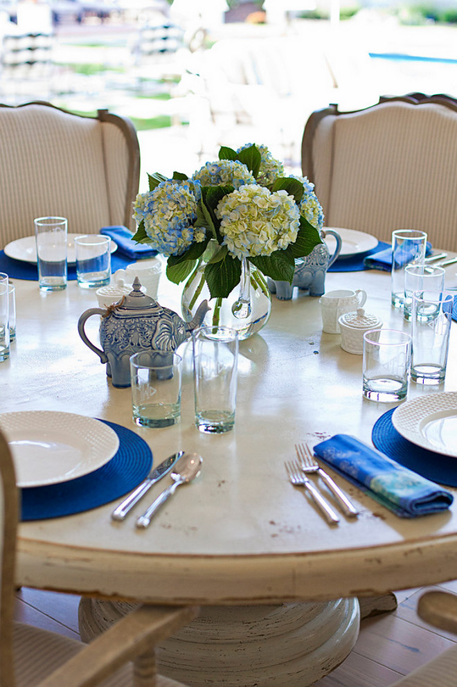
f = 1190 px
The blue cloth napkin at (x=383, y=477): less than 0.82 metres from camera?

No

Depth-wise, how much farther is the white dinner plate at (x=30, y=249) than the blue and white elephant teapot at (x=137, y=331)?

Around 0.74 metres

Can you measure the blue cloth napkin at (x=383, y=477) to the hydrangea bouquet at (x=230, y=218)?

Around 0.50 metres

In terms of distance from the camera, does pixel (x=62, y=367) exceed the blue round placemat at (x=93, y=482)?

Yes

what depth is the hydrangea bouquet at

Around 1.85 metres

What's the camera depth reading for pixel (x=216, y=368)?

Around 1.73 metres

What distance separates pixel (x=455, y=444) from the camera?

Around 1.71 metres

